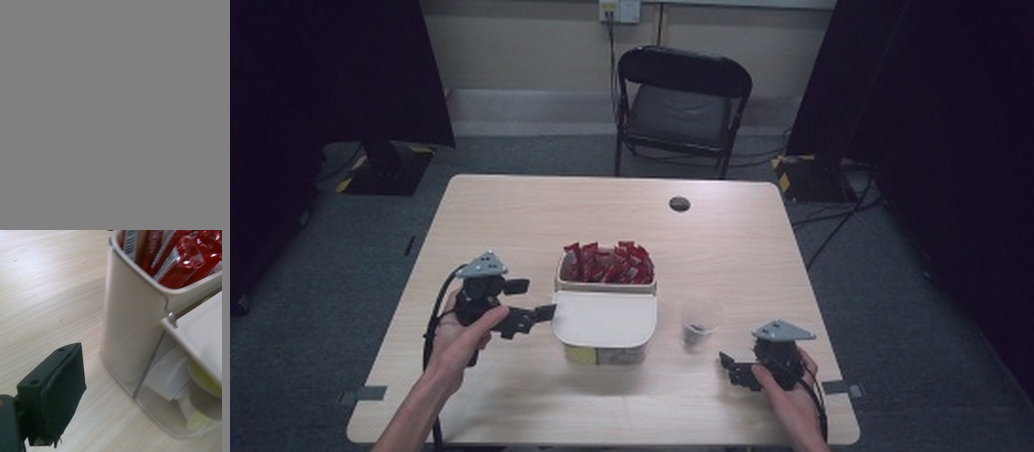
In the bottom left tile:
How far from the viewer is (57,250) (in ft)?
1.178

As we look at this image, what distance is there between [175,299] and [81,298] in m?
0.200

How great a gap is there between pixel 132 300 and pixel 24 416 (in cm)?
9.3

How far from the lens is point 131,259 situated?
14.4 centimetres

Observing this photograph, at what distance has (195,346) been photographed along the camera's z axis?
0.372 ft

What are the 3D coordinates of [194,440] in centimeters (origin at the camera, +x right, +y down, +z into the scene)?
(8.4, 10.0, 19.1)

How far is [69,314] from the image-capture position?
0.893 feet

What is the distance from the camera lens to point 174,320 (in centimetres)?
11.1

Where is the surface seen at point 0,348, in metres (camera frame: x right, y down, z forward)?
(-0.116, 0.008, 0.231)

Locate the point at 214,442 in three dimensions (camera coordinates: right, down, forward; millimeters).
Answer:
(105, 104, 192)

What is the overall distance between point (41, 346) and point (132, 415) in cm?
12.7

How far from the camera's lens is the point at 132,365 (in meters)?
0.175

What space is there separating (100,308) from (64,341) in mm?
72

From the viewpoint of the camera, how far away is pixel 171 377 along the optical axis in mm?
159

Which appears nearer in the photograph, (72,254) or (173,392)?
(173,392)

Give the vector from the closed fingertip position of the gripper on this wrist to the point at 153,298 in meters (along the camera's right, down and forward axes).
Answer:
(-0.001, -0.032, 0.003)

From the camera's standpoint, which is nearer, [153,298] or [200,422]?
[153,298]

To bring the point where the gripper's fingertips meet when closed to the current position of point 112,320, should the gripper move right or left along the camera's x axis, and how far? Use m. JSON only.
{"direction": "left", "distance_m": 0.024}

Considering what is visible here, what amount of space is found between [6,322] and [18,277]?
0.084m

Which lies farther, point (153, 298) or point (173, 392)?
point (173, 392)

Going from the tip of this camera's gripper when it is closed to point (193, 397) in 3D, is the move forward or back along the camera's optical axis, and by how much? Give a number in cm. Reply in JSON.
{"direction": "forward", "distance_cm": 3.2}

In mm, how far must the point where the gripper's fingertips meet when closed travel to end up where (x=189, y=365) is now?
40

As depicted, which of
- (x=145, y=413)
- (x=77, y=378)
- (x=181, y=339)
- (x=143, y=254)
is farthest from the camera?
(x=145, y=413)

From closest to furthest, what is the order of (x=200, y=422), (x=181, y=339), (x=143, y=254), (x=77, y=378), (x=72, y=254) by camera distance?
(x=77, y=378) → (x=181, y=339) → (x=143, y=254) → (x=200, y=422) → (x=72, y=254)

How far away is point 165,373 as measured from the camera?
15.9 cm

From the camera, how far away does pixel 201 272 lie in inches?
4.90

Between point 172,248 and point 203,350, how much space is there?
0.246ft
